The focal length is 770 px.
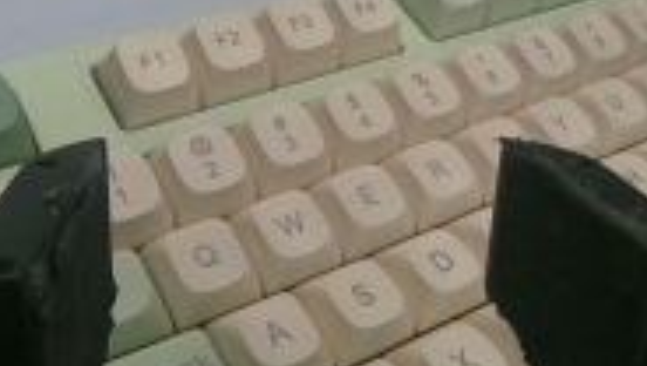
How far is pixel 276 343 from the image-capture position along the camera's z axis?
133 mm

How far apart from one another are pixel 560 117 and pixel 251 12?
76mm

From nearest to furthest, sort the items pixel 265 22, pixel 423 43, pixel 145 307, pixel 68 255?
pixel 68 255 < pixel 145 307 < pixel 265 22 < pixel 423 43

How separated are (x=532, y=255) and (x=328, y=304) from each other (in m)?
0.052

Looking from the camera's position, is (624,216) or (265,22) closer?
(624,216)

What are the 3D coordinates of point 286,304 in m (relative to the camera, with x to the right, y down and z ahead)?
(-0.007, 0.022, 0.139)

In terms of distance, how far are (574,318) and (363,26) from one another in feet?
0.362

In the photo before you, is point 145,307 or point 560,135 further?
point 560,135

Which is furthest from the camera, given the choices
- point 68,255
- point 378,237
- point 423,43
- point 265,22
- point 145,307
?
point 423,43

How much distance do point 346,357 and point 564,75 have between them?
98 millimetres

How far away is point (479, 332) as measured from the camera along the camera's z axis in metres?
0.148

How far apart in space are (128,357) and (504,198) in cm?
6.5

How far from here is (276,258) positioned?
144 mm

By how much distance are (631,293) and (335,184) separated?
3.31 inches

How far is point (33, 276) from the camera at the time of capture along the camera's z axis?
0.067 meters

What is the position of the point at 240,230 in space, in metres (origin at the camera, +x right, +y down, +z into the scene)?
(-0.016, 0.009, 0.148)

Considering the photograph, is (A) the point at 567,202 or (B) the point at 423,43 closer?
(A) the point at 567,202

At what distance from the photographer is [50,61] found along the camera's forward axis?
0.164 meters

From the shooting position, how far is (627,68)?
21.1cm

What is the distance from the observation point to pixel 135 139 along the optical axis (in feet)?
0.516

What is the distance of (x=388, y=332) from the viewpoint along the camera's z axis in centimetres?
14.2

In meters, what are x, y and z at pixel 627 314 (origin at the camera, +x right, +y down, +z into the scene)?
(0.029, 0.013, 0.079)

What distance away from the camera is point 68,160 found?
0.301 feet
